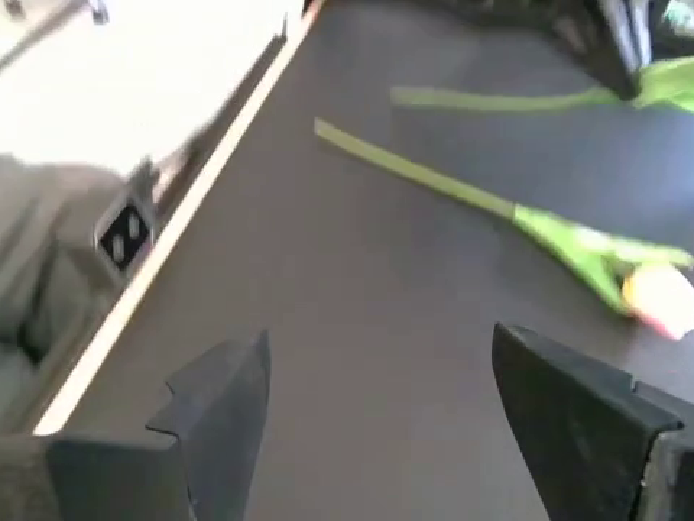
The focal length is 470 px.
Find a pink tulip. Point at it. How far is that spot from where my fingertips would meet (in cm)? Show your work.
Where the fingertips would meet: pixel (396, 342), depth ≈ 10.9 cm
Pink tulip: pixel (657, 291), depth ≈ 28.3 cm
Ahead = object depth − fingertip depth = 28.3 − 10.9 = 17.4 cm
Right of the fingertips ≈ 17.5 cm
Down from the fingertips ≈ -0.1 cm
Total distance = √(ahead² + right² + down²) = √(17.4² + 17.5² + (-0.1)²) = 24.7 cm
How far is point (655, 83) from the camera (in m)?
0.256
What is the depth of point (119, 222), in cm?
28.3
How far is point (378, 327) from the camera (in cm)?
29.7
